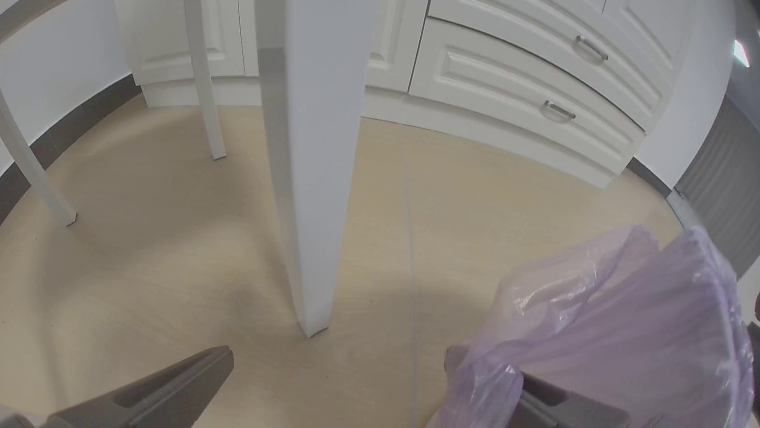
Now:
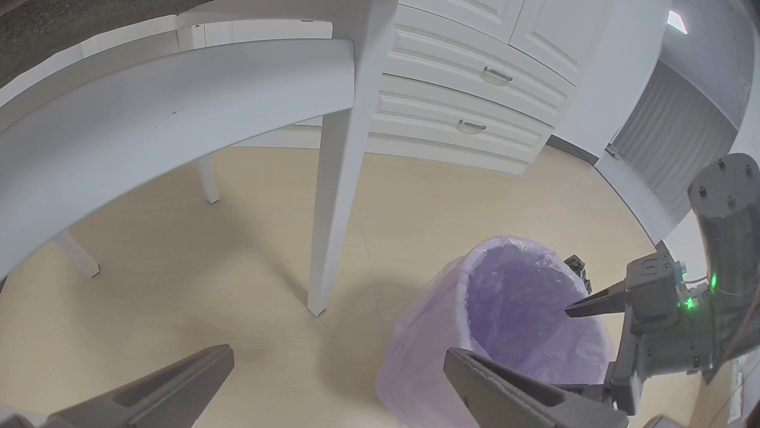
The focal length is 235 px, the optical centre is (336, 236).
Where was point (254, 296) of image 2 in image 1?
[227, 285]
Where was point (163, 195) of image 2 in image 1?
[169, 148]
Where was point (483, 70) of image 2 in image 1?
[575, 40]
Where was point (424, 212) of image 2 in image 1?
[497, 208]
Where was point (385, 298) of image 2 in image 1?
[430, 326]
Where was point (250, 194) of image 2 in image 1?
[266, 154]
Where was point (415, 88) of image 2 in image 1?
[493, 49]
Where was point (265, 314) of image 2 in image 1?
[235, 316]
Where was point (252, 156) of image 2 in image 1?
hidden
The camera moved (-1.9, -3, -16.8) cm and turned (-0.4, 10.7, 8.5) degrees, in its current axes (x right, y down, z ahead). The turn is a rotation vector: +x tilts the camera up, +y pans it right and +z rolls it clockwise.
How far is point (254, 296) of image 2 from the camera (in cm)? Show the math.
In image 1: (227, 285)
Lens distortion: small
Without the rotation = (227, 285) rotated by (0.4, -10.7, -8.5) degrees = (178, 309)
Shift in x = 178 - 254 = -76 px
Pixels from centre = 178 - 336 = -158 px
Depth = (focal length × move right - pixels from centre × move ahead) / shift = (235 × (-1.9) - (-158) × (-16.8)) / (-76) = (-446.5 - 2654.4) / (-76) = -3100.9 / (-76) = 40.8 cm
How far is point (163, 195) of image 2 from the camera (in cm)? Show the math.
In image 1: (169, 148)
Lens distortion: too large to triangulate
Depth ≈ 52.3 cm
